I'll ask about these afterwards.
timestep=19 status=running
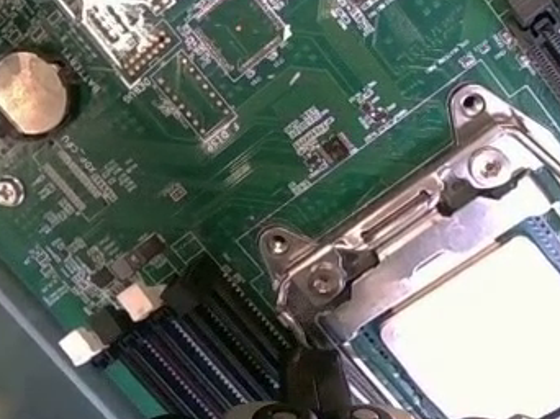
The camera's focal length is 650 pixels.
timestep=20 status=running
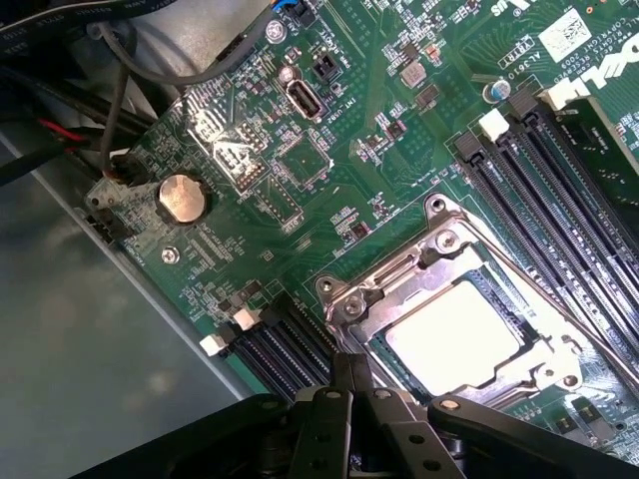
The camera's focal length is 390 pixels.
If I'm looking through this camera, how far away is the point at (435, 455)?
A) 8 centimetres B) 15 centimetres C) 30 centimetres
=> A
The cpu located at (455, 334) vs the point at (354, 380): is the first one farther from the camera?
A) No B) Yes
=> B
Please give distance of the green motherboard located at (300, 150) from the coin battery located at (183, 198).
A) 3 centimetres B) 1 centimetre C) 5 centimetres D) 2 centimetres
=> C
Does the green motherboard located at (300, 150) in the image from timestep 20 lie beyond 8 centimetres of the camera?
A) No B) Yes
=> B
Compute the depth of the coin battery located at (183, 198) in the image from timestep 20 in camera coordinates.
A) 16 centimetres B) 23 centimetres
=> A
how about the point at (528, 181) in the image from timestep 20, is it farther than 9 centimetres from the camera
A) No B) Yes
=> B
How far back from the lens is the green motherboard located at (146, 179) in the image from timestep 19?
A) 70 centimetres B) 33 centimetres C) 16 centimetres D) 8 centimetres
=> C
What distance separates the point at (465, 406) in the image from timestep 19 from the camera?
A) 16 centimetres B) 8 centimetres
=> A
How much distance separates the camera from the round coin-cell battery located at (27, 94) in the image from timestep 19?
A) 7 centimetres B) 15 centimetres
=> B
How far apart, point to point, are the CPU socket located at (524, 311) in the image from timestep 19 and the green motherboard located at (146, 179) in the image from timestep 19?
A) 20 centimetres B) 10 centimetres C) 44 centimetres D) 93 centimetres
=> B
